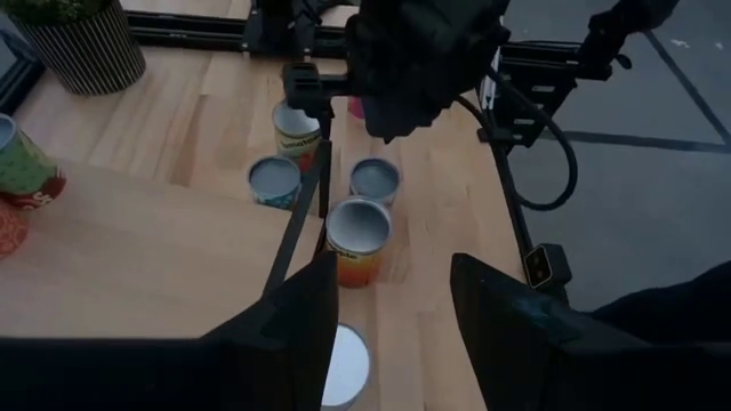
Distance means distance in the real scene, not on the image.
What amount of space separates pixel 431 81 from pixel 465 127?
0.35 meters

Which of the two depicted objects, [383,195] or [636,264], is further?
[636,264]

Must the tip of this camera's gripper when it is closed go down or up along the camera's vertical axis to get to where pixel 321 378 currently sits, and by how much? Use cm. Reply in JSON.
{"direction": "down", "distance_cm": 1.9}

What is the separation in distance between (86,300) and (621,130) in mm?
2372

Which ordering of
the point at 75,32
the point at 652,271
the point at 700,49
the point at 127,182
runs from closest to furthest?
1. the point at 127,182
2. the point at 75,32
3. the point at 652,271
4. the point at 700,49

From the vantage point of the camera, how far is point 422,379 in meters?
0.40

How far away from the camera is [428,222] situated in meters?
0.51

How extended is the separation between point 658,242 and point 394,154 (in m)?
1.61

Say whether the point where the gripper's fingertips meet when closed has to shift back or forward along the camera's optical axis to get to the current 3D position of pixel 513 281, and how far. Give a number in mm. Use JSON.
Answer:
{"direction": "back", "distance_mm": 24}

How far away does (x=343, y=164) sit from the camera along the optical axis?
0.55 meters

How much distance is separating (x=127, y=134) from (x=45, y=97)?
0.508 ft

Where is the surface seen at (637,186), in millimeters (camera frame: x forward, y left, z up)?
(1767, -1302, 110)

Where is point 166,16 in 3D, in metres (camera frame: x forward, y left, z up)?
(0.676, 0.372, 0.356)

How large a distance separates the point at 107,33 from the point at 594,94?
237.9cm

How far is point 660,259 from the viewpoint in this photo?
5.067ft

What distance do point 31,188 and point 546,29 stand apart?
2.92 metres

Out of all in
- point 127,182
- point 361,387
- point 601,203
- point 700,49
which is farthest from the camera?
point 700,49

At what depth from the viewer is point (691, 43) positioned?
2589mm

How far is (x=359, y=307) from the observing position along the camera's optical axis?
433 millimetres

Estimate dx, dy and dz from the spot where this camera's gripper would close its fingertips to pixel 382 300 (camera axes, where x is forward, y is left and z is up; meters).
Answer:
(0.331, -0.007, -0.090)

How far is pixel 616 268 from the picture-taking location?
1497 millimetres

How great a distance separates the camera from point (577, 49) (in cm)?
75.3

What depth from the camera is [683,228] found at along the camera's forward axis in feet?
5.42

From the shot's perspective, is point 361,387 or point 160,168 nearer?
point 361,387

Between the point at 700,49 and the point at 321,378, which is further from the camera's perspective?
the point at 700,49

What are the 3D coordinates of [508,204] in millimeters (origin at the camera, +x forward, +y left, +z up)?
(543, -207, 7)

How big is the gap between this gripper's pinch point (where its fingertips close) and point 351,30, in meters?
0.30
